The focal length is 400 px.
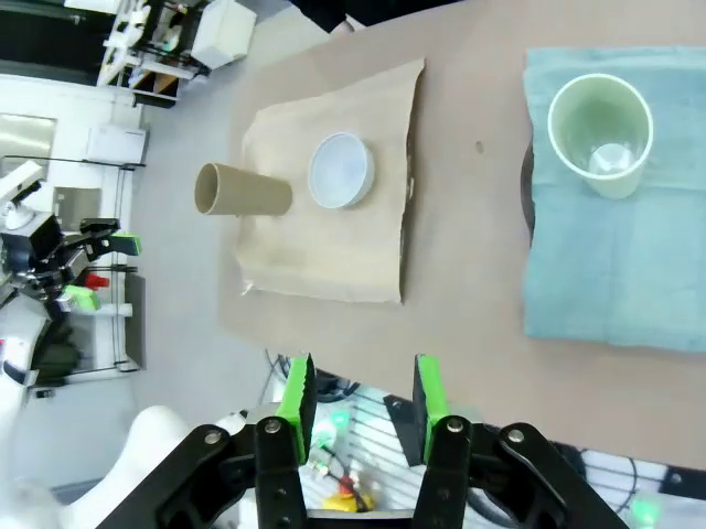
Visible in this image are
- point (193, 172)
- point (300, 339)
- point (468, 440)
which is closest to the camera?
point (468, 440)

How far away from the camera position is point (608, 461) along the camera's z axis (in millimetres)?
494

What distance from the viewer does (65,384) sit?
324.9 cm

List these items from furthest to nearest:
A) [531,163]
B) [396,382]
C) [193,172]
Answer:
[193,172] → [396,382] → [531,163]

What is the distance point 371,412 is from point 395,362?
0.858 feet

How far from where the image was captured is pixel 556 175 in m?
0.413

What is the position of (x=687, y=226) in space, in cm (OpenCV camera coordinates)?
(35.1, -5.0, 32.1)

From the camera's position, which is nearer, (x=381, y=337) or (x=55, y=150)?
(x=381, y=337)

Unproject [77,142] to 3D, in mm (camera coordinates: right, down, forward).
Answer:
(-2669, -1244, 3010)

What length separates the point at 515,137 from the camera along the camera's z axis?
0.456 m

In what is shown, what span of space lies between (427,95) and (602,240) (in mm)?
317

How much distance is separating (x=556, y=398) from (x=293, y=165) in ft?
1.873

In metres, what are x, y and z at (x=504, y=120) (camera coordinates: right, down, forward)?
(0.187, -0.195, 0.464)

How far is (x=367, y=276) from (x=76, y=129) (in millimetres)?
3857

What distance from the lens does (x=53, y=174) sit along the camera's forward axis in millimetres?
2888

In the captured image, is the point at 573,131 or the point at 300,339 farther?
the point at 300,339

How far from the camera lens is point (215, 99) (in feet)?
8.541

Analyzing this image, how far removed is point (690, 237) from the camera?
320 millimetres

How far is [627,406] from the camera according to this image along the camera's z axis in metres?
0.370

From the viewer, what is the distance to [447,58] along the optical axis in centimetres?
51.1

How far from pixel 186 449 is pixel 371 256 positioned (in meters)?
0.509

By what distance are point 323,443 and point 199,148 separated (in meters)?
2.580

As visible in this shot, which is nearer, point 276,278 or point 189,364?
point 276,278
